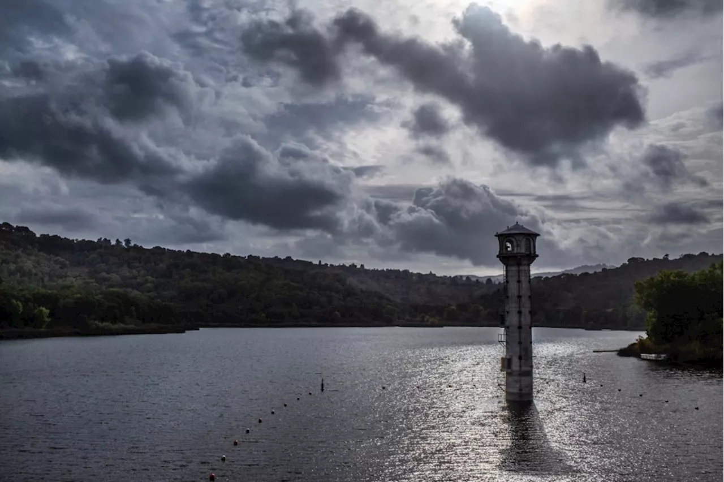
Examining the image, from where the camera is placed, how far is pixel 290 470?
2734 inches

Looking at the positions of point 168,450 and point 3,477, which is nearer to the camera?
point 3,477

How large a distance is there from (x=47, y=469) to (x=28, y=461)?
4.25 m

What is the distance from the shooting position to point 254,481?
216 ft

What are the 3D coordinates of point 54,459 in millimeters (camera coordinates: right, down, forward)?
(-33109, 23484, 73625)

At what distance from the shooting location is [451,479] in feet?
218

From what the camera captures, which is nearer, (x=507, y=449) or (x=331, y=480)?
(x=331, y=480)

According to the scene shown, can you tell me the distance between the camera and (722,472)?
222 feet

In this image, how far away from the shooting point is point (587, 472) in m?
68.4

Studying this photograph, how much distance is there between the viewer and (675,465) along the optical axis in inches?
2798

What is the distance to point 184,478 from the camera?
66562mm

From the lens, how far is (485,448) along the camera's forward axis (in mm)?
79250

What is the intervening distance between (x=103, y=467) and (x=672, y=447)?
208ft

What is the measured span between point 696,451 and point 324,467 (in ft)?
137

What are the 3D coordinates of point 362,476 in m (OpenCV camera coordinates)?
(0.03, 23.21, 67.50)

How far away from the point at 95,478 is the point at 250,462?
615 inches

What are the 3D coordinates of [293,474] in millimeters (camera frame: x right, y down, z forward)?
(-6811, 23179, 67750)

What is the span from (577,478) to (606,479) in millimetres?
2902

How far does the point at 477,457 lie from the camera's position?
7506cm

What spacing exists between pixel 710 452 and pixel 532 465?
840 inches
